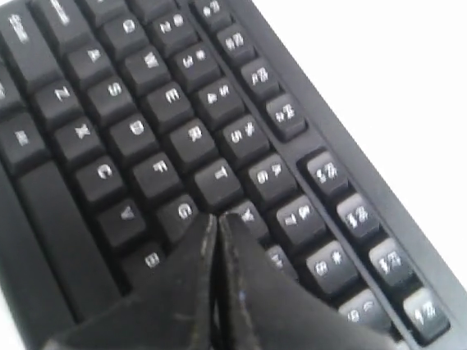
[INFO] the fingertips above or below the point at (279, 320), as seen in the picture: Above.
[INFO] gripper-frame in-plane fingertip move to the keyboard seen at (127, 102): 3.5 cm to the left; 3.5 cm up.
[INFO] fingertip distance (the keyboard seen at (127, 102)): 7.6 cm.
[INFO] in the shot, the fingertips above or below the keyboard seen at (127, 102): Below.
